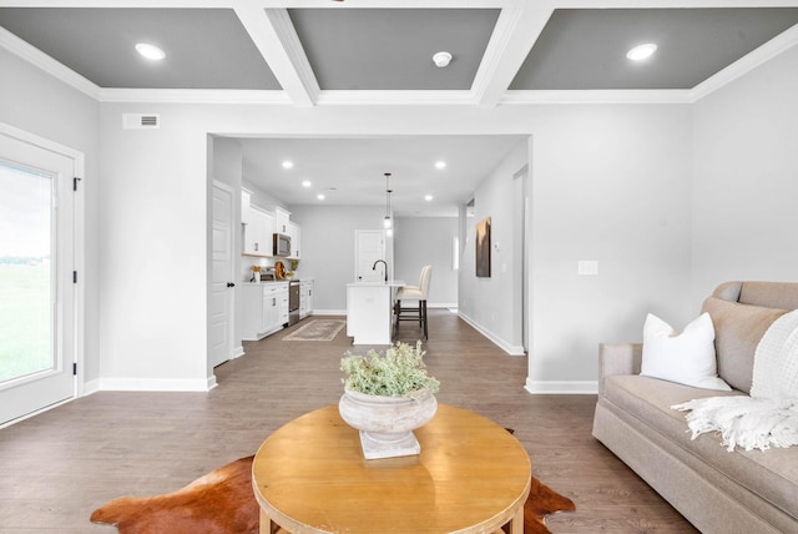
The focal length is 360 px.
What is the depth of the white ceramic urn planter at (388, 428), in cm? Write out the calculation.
Endpoints: (337, 406), (438, 406)
Physical size ~ 32.3 cm
Apparent size = 438 - 337 = 101 px
Depth = focal length * physical size / apparent size = 360 * 32.3 / 101 = 115.1 cm
